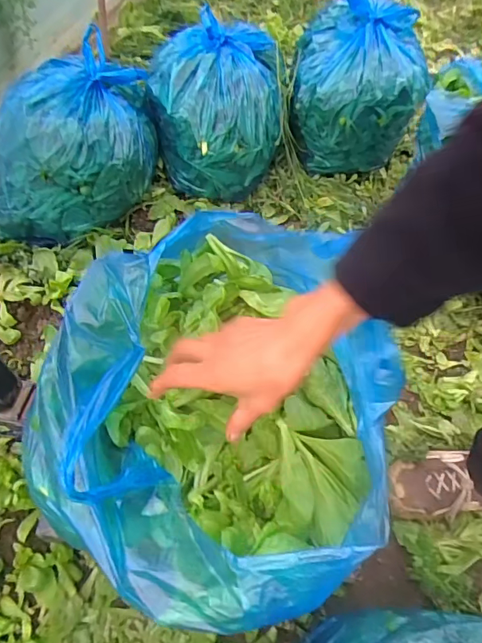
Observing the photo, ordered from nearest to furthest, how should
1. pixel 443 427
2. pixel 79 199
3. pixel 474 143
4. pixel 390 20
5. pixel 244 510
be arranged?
pixel 474 143, pixel 244 510, pixel 443 427, pixel 79 199, pixel 390 20

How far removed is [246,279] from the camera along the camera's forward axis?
589mm

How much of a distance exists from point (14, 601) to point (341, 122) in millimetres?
1095

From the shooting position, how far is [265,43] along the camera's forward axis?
1.037 meters

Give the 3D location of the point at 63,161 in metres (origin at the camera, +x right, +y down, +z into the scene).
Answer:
(-0.343, -0.309, 0.873)

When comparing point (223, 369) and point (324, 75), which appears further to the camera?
point (324, 75)

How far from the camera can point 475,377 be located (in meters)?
0.870

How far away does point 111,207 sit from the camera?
985 mm

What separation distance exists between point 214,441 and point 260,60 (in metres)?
0.904

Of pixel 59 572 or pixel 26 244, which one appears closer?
pixel 59 572

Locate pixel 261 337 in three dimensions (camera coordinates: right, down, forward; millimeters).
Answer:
(17, 13, 383)

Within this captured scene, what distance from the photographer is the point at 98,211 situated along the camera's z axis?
0.967 metres

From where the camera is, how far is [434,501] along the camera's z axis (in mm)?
727

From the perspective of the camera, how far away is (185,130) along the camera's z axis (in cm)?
100.1

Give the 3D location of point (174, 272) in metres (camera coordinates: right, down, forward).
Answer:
(-0.099, -0.074, 0.680)

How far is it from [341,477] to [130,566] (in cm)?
22.9

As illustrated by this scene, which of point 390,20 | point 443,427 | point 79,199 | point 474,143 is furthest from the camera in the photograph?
point 390,20

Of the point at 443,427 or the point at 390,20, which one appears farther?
the point at 390,20

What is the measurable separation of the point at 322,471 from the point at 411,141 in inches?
43.14

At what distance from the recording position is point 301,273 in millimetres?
567

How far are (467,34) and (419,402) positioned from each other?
1.520m

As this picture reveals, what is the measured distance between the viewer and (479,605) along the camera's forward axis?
0.702 metres

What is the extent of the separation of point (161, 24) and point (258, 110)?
86.9 centimetres
